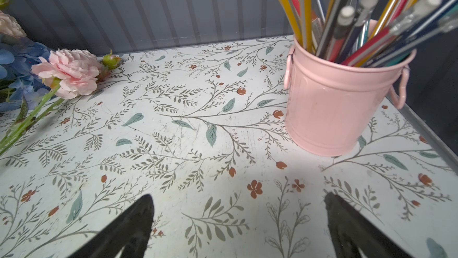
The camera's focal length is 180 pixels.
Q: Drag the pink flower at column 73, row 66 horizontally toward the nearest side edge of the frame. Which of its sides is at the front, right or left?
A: Left.
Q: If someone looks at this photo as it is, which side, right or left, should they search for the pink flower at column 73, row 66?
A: Left.
